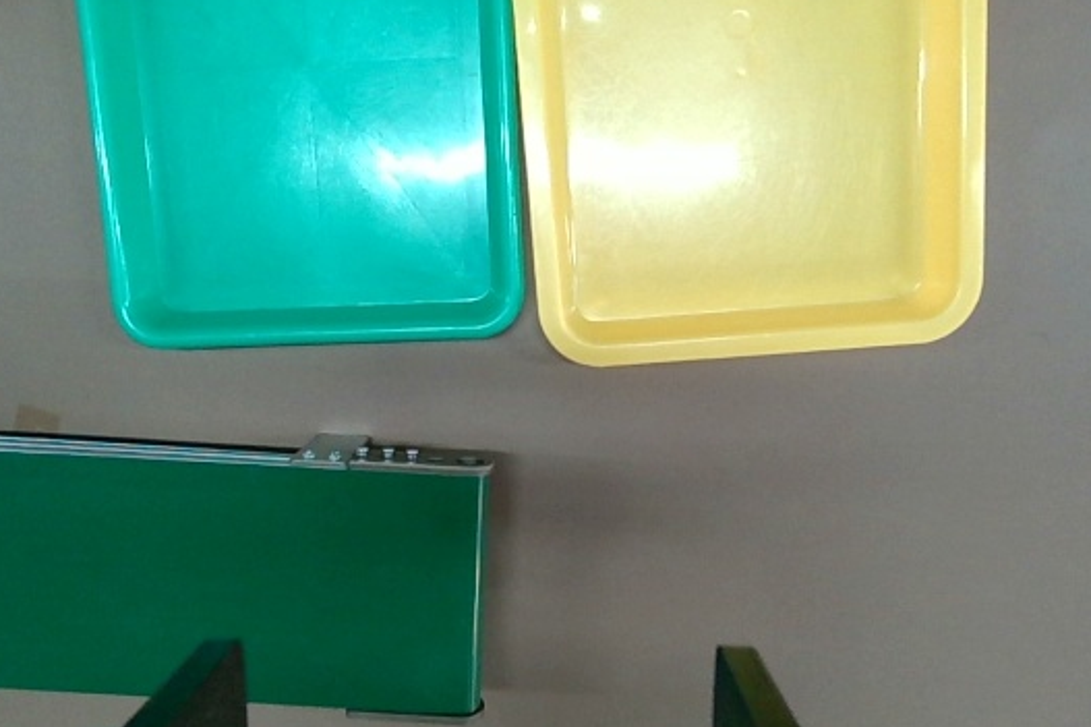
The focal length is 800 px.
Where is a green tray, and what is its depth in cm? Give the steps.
Pixel: (301, 61)
Endpoints: (92, 112), (514, 96)
Size in the image = sqrt((514 - 92)**2 + (112 - 96)**2) = 422 px
True size ~ 25.0 cm
Depth = focal length * true size / size in the image = 800 * 25.0 / 422 = 47.4 cm
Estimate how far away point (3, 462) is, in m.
0.46
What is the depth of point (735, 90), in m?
0.48
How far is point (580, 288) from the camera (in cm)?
50.2
